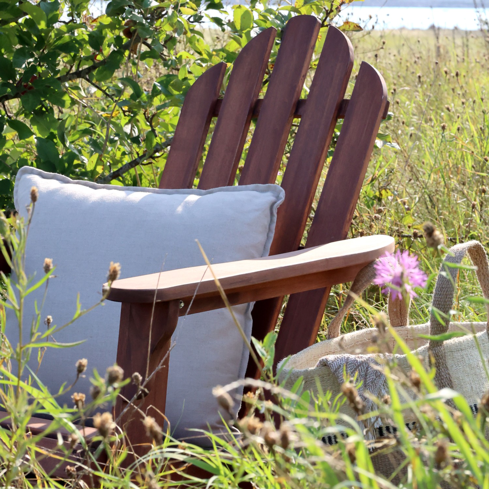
how wide would u say the chair front leg is
about 0.08 m
Not the length, the width: how wide is the chair backrest slat at (307, 161)?
about 0.08 m
Looking at the light gray pillow, how wide is it?
about 0.52 m
How far is the chair front leg from where the picture was taken?
about 1.44 m
